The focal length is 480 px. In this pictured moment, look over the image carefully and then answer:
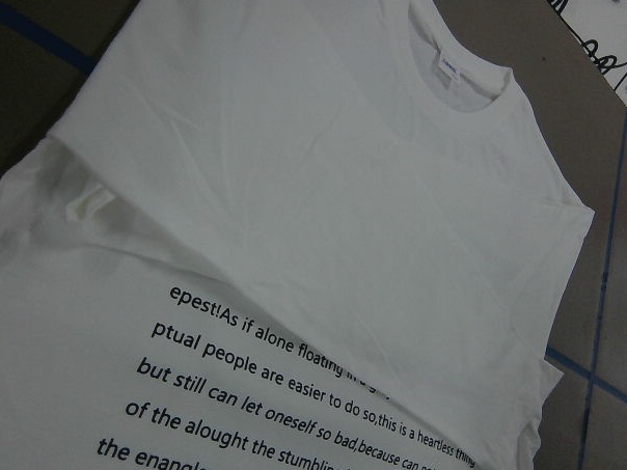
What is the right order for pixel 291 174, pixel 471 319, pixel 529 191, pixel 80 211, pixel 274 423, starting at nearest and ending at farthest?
pixel 80 211 → pixel 274 423 → pixel 291 174 → pixel 471 319 → pixel 529 191

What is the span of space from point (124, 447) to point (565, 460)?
1.568 feet

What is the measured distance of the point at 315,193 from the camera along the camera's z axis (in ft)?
1.150

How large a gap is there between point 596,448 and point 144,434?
0.539 metres

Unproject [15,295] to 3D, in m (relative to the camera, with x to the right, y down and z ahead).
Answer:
(-0.145, 0.029, 0.235)

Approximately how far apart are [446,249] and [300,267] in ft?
0.522

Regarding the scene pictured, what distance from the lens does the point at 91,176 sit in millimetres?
256

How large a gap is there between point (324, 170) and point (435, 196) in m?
0.123

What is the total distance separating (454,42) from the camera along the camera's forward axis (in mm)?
467

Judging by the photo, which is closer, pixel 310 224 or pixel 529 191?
pixel 310 224

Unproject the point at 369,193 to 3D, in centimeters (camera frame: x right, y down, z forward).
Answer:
(4.4, -3.3, 38.2)

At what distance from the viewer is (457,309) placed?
16.89 inches

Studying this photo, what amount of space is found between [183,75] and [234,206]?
0.283 feet

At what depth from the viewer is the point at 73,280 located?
0.251 meters

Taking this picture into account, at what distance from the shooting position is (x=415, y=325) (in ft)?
1.300

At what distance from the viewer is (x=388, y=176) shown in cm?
39.7

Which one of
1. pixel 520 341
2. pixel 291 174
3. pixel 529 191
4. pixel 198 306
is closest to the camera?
pixel 198 306

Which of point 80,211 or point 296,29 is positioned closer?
point 80,211

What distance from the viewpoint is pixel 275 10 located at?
13.63 inches

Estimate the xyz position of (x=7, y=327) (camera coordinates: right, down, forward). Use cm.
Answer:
(-14.7, 4.5, 23.2)

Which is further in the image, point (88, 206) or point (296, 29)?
point (296, 29)

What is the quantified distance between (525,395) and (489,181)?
214 millimetres

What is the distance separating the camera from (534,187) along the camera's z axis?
1.729ft
